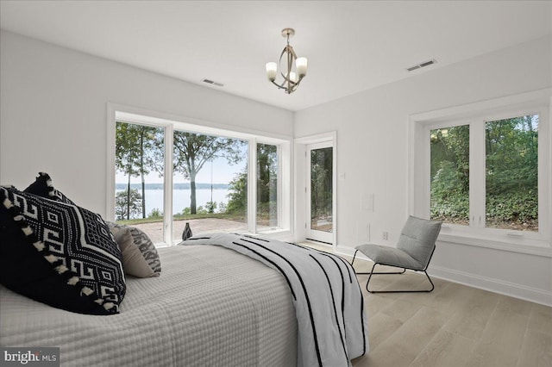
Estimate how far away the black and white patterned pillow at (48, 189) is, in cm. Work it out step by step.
Edges: (24, 190), (75, 204)
Actual size: about 22.5 cm
Apparent size = sqrt((75 - 24)^2 + (204 - 190)^2) = 53 px
Focal length: about 280 px
Distance = focal length * actual size / apparent size = 280 * 22.5 / 53 = 118.9 cm
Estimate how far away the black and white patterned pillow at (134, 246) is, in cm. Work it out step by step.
Edges: (107, 222), (158, 276)
Actual size: about 40.8 cm
Apparent size = sqrt((158 - 107)^2 + (276 - 222)^2) = 74 px
Distance = focal length * actual size / apparent size = 280 * 40.8 / 74 = 154.4 cm
